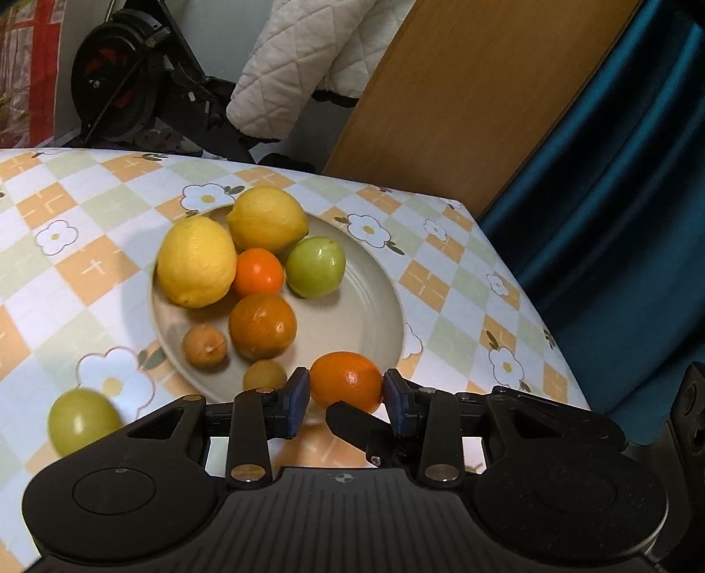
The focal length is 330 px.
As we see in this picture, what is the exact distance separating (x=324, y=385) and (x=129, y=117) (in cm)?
118.1

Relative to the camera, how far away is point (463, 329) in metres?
0.337

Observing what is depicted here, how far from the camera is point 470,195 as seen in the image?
1.906 ft

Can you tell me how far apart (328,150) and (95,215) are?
1.066 m

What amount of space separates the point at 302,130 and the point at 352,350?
1099 millimetres

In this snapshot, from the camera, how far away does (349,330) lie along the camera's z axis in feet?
0.876

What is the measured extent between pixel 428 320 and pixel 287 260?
0.155 m

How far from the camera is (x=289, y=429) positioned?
107 millimetres

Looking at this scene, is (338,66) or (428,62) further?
(338,66)

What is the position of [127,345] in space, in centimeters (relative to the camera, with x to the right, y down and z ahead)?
(-14.4, 3.1, 18.4)

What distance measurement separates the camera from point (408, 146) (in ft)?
1.754

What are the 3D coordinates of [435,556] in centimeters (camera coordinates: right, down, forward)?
(1.4, 3.9, 3.7)

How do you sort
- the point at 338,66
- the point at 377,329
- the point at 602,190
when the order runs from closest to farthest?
the point at 377,329
the point at 602,190
the point at 338,66

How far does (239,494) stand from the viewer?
0.166 ft

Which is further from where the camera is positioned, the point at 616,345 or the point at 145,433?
the point at 616,345

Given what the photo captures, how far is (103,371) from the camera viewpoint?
0.544 feet

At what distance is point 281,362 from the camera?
0.225 metres
